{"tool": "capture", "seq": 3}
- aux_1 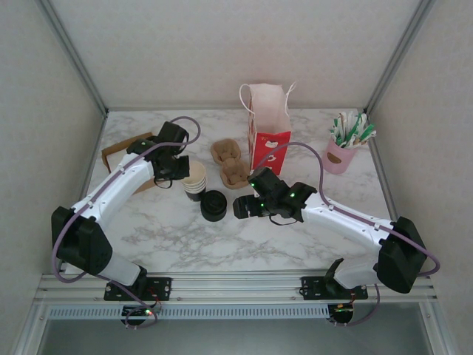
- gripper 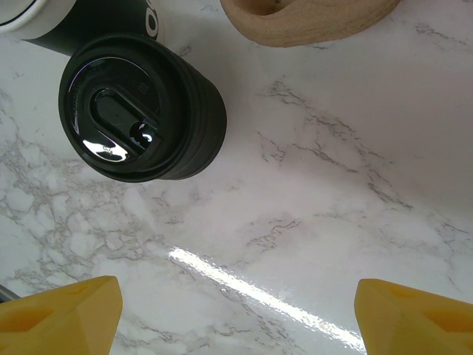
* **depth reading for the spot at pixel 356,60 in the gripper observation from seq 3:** 19.4 centimeters
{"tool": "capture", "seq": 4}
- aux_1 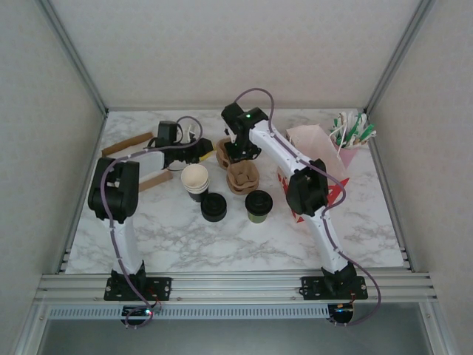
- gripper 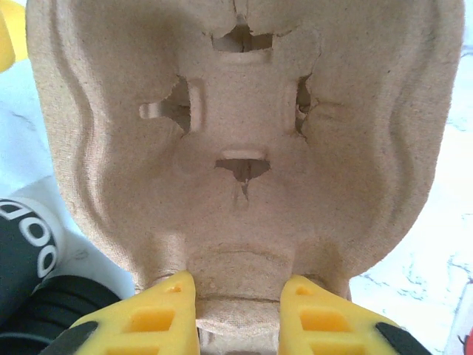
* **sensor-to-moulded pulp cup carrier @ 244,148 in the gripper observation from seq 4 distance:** 11.4 centimeters
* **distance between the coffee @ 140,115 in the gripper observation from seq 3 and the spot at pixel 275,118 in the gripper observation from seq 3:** 9.6 centimeters
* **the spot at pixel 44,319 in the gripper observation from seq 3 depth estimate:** 6.9 centimeters
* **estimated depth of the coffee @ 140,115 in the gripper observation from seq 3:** 16.1 centimeters
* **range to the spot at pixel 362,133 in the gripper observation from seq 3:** 19.2 centimeters
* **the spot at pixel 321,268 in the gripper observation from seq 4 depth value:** 8.9 centimeters
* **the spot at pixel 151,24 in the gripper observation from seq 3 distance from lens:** 22.2 centimeters
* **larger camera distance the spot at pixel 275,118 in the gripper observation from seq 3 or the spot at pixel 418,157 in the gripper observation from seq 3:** the spot at pixel 275,118 in the gripper observation from seq 3
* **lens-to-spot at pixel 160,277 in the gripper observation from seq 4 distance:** 9.5 centimeters
